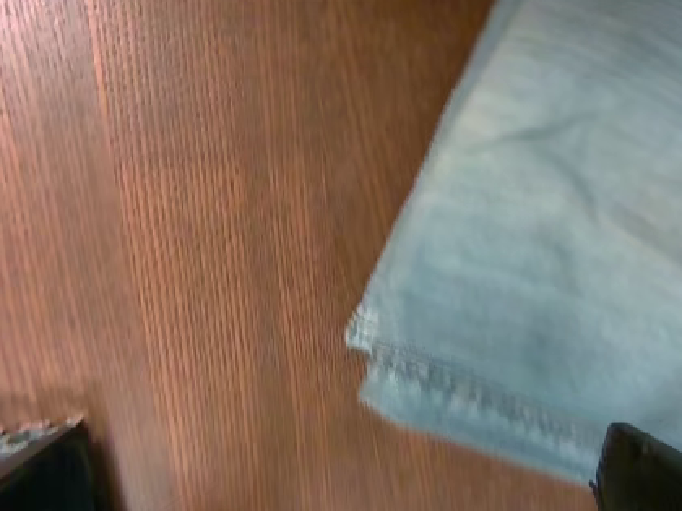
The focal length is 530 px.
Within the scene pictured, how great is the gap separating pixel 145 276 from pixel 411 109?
5.35 inches

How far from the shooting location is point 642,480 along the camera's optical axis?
81 millimetres

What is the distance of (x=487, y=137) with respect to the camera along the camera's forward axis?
0.22 meters

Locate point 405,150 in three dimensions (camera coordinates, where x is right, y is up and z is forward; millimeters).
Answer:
(28, 46, 232)

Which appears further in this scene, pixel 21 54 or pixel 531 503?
pixel 531 503

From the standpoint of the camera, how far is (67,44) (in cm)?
21.7

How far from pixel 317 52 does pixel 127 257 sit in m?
0.12

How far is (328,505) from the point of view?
0.24 m

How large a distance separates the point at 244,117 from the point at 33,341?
13.2cm

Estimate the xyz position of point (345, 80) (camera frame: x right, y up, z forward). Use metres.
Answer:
(0.002, 0.075, 0.227)

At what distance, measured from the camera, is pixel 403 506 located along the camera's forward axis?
0.25m

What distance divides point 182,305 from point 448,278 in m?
0.12

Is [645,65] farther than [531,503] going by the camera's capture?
No

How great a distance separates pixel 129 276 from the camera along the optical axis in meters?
0.23

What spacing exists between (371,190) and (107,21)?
12.8 centimetres

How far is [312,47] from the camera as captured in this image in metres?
0.23

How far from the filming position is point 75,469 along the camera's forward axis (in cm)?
9.1

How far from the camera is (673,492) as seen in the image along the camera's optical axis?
0.07 metres

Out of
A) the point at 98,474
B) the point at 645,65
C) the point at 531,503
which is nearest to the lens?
the point at 645,65

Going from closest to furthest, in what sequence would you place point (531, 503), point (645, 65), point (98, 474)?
point (645, 65) < point (98, 474) < point (531, 503)

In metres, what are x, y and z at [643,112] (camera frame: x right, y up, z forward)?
(0.124, 0.059, 0.214)
